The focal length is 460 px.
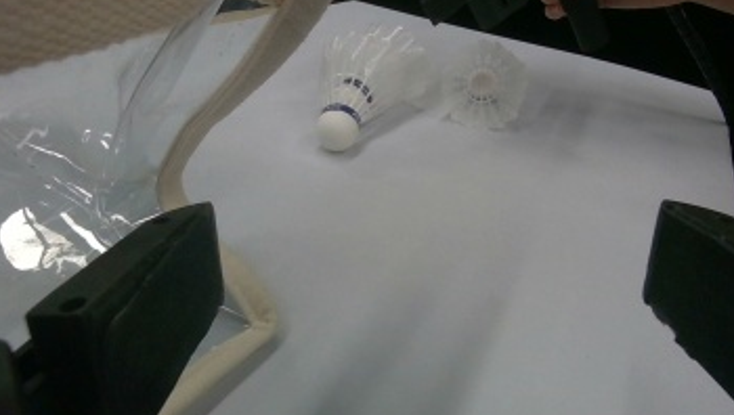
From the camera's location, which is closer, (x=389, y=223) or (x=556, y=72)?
(x=389, y=223)

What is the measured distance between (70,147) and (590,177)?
0.316 m

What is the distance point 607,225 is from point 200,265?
23.4cm

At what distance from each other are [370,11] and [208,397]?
574 millimetres

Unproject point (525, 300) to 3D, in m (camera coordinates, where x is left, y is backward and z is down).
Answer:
(-0.069, -0.196, 0.040)

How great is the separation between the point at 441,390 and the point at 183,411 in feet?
0.266

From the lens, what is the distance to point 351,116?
0.278 m

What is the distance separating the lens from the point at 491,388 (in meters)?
0.158

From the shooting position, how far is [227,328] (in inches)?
6.52

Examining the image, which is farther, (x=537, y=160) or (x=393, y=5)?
(x=393, y=5)

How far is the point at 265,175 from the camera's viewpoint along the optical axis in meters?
0.256

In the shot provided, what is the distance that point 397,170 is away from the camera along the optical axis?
0.899 ft

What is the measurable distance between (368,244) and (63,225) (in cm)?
13.5

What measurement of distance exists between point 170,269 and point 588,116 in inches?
15.52

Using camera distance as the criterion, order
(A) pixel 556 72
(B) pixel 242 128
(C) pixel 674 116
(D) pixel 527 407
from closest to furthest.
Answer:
(D) pixel 527 407
(B) pixel 242 128
(C) pixel 674 116
(A) pixel 556 72

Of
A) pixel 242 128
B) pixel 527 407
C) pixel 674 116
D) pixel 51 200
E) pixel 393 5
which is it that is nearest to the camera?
pixel 527 407

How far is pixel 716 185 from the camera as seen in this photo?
11.97 inches

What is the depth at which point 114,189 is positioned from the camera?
231 mm

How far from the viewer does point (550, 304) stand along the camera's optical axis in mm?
195

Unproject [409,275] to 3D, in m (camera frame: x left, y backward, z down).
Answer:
(-0.019, -0.201, 0.030)

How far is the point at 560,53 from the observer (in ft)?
1.794

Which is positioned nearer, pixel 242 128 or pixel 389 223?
pixel 389 223

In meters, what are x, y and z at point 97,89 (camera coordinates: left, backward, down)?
(0.192, -0.328, -0.085)
